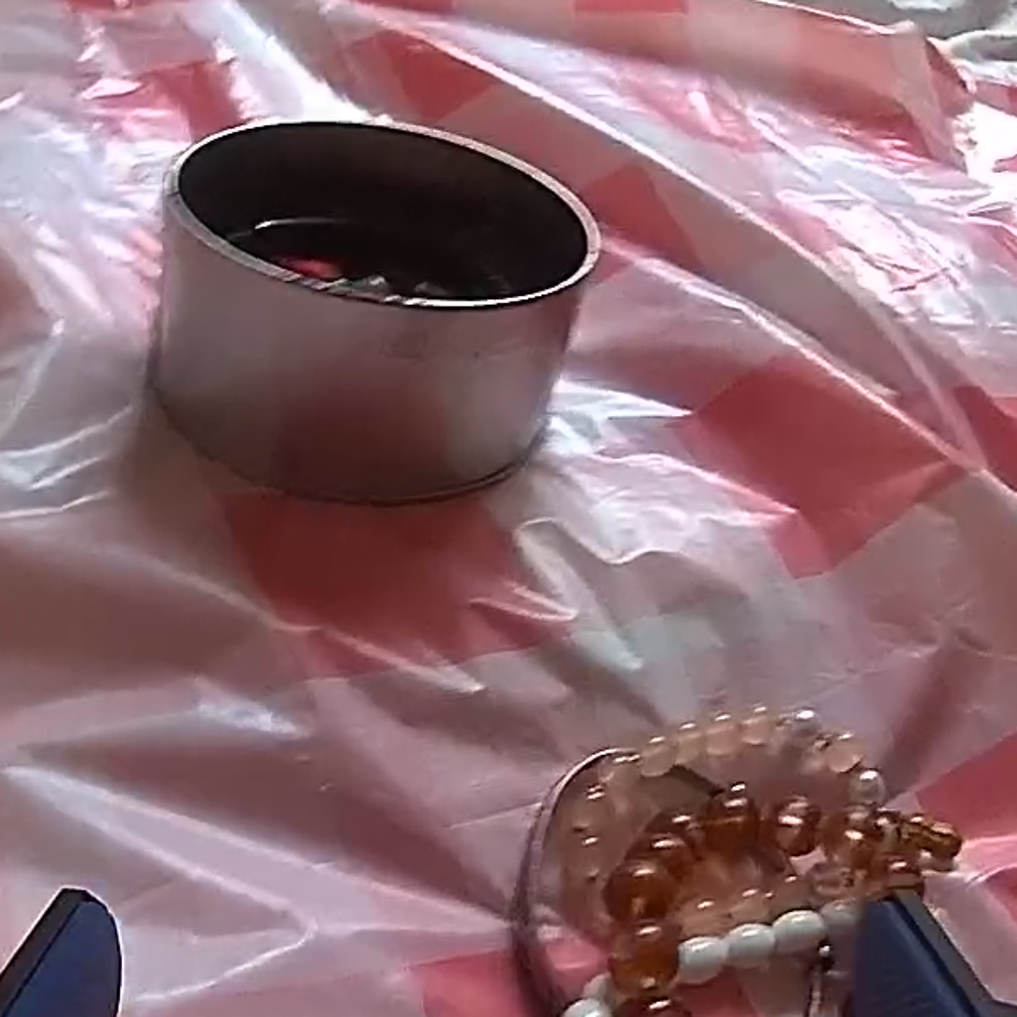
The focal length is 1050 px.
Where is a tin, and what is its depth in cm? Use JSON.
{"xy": [371, 308], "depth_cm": 18.9}
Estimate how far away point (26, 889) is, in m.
0.150
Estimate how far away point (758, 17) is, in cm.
43.2
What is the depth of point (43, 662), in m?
0.177
